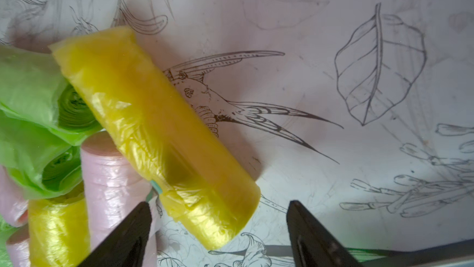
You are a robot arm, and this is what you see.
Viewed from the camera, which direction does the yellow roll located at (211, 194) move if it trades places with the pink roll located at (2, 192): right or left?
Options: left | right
left
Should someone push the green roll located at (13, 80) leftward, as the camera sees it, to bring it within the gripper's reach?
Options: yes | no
no
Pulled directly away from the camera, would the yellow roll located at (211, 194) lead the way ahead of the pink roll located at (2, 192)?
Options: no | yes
no
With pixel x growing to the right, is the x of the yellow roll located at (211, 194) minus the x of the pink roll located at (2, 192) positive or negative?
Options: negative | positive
positive
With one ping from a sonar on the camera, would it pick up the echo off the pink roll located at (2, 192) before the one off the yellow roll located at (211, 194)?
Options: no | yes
no
